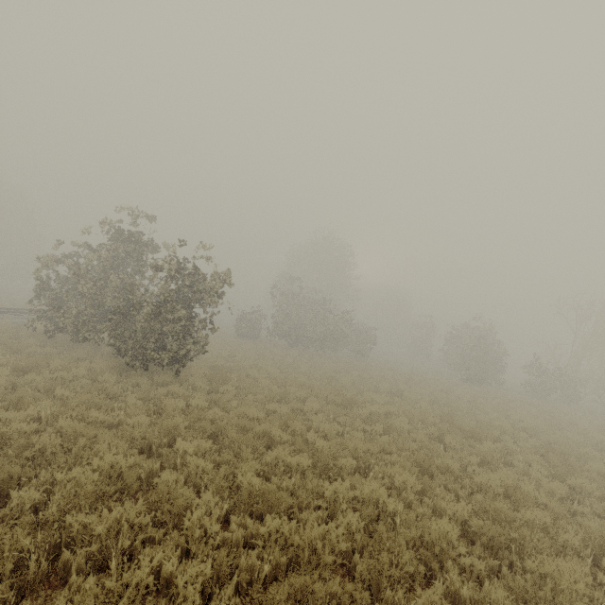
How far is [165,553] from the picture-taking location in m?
3.96

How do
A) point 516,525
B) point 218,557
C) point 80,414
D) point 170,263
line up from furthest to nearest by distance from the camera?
point 170,263 > point 80,414 > point 516,525 > point 218,557

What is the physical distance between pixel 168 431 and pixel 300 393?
6740 millimetres

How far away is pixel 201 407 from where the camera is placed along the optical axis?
9.88m

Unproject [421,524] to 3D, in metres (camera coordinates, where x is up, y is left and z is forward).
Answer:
(-3.97, -2.12, 5.41)

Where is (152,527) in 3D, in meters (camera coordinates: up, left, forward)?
(-3.28, 2.19, 4.41)

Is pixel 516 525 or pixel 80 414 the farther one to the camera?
pixel 80 414

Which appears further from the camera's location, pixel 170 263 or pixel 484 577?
pixel 170 263

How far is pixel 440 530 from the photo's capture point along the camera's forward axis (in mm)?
5070

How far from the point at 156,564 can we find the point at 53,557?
1.62 meters

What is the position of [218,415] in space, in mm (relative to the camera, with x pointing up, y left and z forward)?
(-3425, 2537, 9172)

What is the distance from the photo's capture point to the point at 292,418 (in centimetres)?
931

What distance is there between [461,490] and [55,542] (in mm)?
7912

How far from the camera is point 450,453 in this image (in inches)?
361

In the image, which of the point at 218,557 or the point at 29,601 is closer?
the point at 29,601

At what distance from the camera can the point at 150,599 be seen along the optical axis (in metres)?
3.62

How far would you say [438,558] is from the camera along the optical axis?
15.8 feet

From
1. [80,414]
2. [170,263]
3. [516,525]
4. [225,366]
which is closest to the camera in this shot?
[516,525]

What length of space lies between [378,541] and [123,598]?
355 cm

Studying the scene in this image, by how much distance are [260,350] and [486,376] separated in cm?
2245

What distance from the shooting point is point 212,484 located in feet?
18.4
